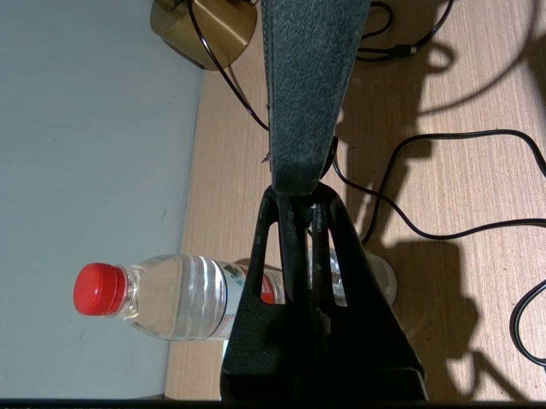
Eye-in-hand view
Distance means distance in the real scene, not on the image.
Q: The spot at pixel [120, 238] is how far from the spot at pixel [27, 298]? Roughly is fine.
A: The distance of the spot at pixel [27, 298] from the spot at pixel [120, 238] is about 12 centimeters.
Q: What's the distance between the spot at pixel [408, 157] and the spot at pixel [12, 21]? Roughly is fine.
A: As the crow flies, the spot at pixel [408, 157] to the spot at pixel [12, 21] is 46 centimeters.
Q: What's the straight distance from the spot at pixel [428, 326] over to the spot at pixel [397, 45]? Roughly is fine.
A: The spot at pixel [428, 326] and the spot at pixel [397, 45] are 26 centimeters apart.
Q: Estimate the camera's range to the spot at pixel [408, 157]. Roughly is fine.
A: From the viewpoint of this photo, the spot at pixel [408, 157] is 34 centimeters away.
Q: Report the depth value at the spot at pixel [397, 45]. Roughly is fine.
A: The camera depth at the spot at pixel [397, 45] is 37 centimeters.
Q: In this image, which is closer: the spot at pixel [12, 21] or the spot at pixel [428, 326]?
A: Comparing the spot at pixel [12, 21] and the spot at pixel [428, 326], the smaller distance from the camera belongs to the spot at pixel [428, 326].
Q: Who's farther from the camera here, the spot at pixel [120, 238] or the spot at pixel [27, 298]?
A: Out of the spot at pixel [120, 238] and the spot at pixel [27, 298], the one further from the camera is the spot at pixel [120, 238].
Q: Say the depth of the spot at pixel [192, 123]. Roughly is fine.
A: The camera sees the spot at pixel [192, 123] at a depth of 60 centimeters.
